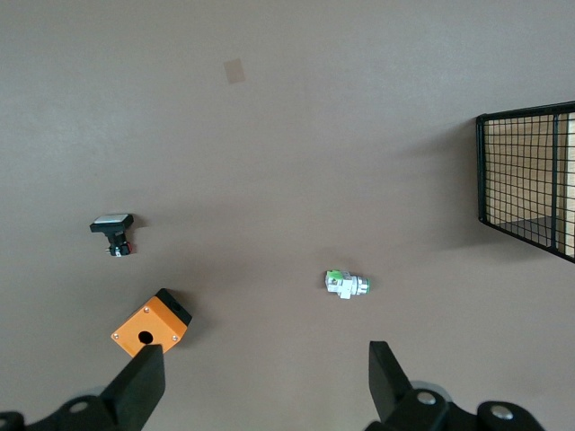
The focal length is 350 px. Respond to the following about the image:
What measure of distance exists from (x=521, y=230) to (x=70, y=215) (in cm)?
65.5

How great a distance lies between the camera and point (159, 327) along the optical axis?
49.7cm

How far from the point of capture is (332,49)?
472mm

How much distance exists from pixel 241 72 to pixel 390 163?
9.75 inches

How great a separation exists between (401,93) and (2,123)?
570mm

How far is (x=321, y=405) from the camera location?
60.6cm

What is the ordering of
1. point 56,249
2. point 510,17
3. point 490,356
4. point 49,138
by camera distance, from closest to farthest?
point 510,17
point 49,138
point 56,249
point 490,356

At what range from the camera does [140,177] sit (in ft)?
1.686

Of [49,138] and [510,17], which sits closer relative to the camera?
[510,17]

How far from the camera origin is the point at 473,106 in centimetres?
48.7

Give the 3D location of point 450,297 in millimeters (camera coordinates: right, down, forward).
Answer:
(257, 126, 555)

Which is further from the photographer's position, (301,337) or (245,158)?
(301,337)

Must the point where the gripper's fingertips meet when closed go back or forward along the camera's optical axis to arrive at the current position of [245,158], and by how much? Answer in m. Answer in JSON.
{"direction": "forward", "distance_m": 0.342}

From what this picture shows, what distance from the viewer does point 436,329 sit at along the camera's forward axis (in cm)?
56.9

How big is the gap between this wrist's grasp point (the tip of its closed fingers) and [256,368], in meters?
0.468

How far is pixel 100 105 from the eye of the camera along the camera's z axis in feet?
1.608

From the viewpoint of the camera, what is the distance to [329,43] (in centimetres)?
47.0

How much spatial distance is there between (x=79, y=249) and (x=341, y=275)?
0.410 m

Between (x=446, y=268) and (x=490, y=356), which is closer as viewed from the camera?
(x=446, y=268)

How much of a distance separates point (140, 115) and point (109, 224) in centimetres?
16.3

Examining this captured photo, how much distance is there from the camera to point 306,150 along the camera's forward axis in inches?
19.81

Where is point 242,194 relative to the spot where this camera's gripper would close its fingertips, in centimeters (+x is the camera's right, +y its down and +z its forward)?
(-6.1, -9.9, 35.4)

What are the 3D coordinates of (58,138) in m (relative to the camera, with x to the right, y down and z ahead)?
(-0.336, -0.117, 0.501)

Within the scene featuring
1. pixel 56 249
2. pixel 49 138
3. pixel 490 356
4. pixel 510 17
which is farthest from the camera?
pixel 490 356

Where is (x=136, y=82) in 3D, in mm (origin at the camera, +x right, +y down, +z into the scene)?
(-215, -192, 483)

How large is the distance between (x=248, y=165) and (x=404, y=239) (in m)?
0.262

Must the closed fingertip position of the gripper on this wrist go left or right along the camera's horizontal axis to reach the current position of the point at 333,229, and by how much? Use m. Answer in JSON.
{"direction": "right", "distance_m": 0.076}
